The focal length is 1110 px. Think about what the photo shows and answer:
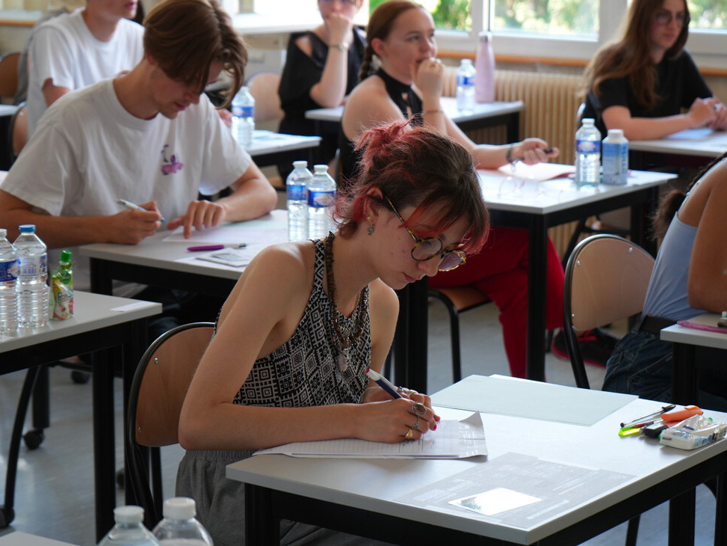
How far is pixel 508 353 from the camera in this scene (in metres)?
3.42

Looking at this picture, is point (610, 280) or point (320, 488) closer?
point (320, 488)

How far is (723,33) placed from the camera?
4.92 metres

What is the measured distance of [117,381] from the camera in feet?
12.7

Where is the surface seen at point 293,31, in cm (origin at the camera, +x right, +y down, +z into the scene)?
(-39, -134, 615)

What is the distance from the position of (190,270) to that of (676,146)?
2269 millimetres

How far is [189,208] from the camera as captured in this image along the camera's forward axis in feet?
9.64

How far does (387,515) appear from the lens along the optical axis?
1.36m

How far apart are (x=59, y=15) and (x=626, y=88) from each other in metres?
2.37

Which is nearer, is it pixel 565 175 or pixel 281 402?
pixel 281 402

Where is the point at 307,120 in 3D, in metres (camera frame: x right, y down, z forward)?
(-0.25, -0.69, 5.04)

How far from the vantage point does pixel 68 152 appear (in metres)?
2.82

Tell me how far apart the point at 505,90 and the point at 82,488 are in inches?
127

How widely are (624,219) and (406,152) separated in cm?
286

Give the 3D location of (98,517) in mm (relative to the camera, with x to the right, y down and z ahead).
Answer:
(-561, 518, 2366)

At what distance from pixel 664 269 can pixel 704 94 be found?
2446mm

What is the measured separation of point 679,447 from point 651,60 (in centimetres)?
311

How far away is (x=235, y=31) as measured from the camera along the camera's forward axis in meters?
2.76

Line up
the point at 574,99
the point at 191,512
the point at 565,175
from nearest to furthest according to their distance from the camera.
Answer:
the point at 191,512, the point at 565,175, the point at 574,99

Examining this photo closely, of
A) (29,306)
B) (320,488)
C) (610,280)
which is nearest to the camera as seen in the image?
(320,488)

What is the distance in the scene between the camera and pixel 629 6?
4647 millimetres

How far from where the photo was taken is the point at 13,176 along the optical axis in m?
2.77
